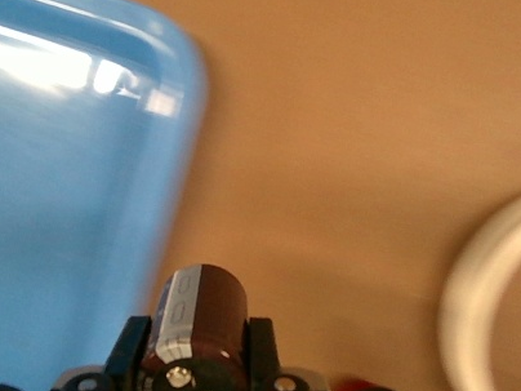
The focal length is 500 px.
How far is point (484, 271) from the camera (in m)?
0.263
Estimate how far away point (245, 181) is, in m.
0.266
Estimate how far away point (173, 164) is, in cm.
24.4
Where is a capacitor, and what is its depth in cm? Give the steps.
Position in the image: (192, 382)
Opposite edges: (146, 350), (244, 350)
Apparent span = 244 - 146 = 98 px
Physical span ~ 2.5 cm
Depth = focal length * physical span / apparent span = 500 * 2.5 / 98 = 12.8 cm
